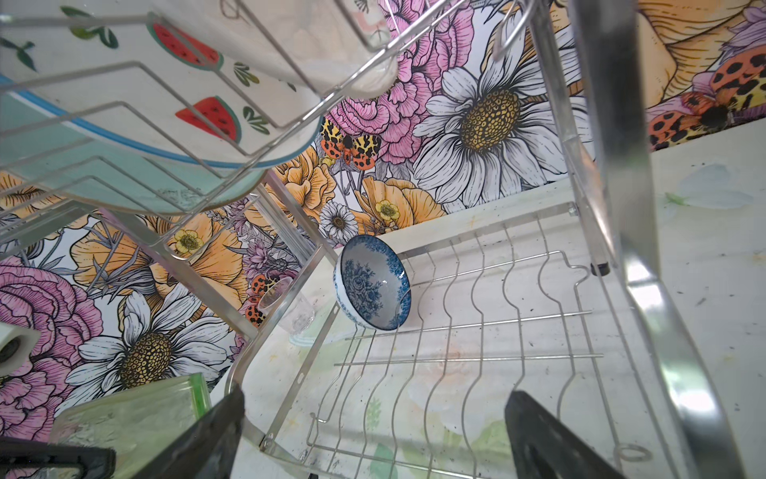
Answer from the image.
Query: how far to the blue-and-white bowl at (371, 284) from the fingertips
No need to be exact.
Result: The blue-and-white bowl is 290 millimeters away.
